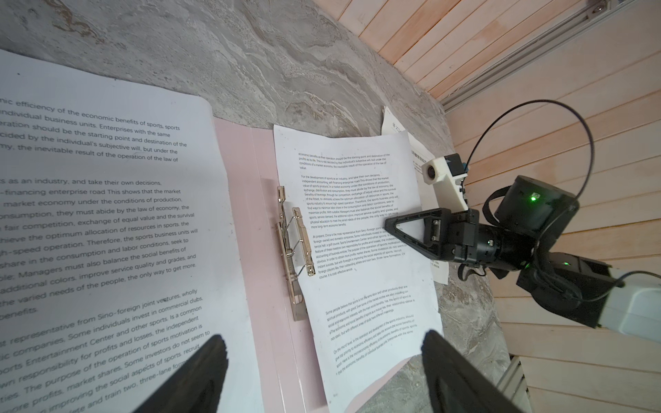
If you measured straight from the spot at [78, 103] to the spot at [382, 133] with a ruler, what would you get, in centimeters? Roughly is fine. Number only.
41
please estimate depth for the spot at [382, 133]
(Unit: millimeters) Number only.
449
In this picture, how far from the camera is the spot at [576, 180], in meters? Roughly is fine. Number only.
0.57
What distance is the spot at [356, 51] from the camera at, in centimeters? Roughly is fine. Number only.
46
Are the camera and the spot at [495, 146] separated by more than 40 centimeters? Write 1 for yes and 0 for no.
1
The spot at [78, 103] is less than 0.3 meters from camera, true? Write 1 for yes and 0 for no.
1
